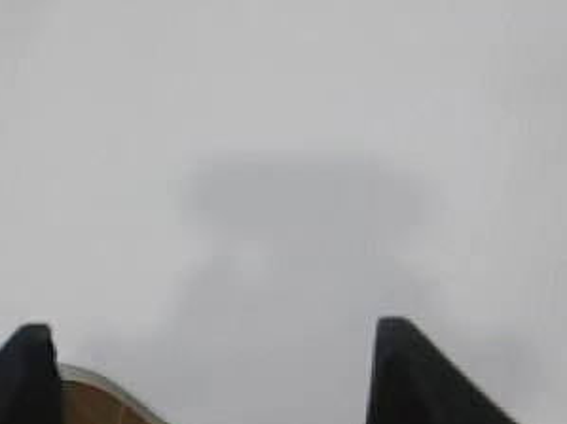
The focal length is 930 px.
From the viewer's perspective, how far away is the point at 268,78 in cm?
43.2

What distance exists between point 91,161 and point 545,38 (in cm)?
22.2

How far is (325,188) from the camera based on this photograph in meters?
0.401

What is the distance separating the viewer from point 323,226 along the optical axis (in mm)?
391

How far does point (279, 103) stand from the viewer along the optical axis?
424 mm

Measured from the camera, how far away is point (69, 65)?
1.414 feet

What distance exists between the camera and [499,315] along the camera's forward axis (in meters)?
0.373

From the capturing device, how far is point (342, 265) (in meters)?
0.381

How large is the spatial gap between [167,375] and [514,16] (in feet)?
0.805

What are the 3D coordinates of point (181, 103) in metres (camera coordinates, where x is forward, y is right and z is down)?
(0.422, -0.047, -0.050)

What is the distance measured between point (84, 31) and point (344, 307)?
0.187 meters

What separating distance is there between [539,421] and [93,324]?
171 millimetres

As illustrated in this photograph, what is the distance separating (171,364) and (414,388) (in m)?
0.263

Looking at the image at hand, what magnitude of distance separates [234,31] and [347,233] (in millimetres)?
123

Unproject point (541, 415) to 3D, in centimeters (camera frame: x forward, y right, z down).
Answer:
(35.3, 9.4, 7.5)

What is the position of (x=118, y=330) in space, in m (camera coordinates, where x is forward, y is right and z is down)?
(0.361, -0.064, 0.046)

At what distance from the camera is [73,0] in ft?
1.484

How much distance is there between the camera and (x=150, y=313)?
0.365 meters
